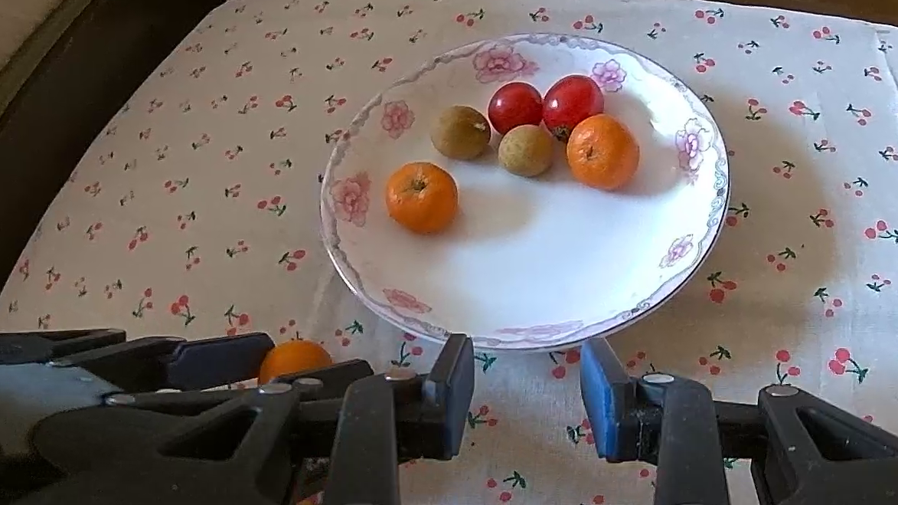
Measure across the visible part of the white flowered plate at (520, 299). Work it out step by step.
True size ≈ 18.3 cm
Edges: (321, 191), (729, 191)
Apparent size = 729 - 321 = 408 px
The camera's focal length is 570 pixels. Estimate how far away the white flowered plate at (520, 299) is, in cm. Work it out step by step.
Distance = focal length · true size / apparent size = 570 · 18.3 / 408 = 25.6 cm
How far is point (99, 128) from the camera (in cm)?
37.4
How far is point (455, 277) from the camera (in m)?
0.25
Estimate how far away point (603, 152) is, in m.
0.25
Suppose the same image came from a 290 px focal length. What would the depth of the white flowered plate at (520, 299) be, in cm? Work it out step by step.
Distance = focal length · true size / apparent size = 290 · 18.3 / 408 = 13.0 cm
